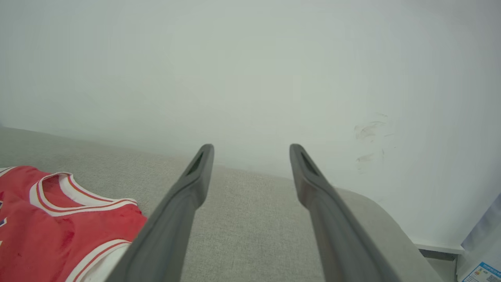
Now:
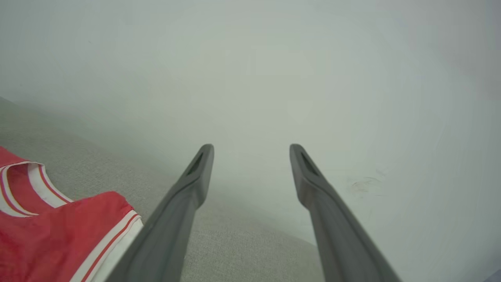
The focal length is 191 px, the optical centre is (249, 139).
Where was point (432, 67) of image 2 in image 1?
[394, 15]
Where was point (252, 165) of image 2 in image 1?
[266, 140]
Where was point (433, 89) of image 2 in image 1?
[400, 33]
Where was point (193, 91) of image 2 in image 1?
[201, 90]
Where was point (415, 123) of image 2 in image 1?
[393, 65]
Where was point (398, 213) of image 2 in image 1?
[403, 148]
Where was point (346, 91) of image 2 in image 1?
[328, 55]
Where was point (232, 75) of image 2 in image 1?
[230, 68]
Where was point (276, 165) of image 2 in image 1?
[287, 134]
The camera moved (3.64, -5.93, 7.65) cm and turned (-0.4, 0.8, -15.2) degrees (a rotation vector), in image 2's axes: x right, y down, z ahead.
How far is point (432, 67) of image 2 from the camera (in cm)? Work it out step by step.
Match in image 1: (394, 15)
Lens distortion: too large to triangulate
Depth ≈ 39.4 cm
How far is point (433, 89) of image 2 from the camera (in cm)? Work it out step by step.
Match in image 1: (400, 33)
Lens distortion: too large to triangulate
Depth ≈ 40.6 cm
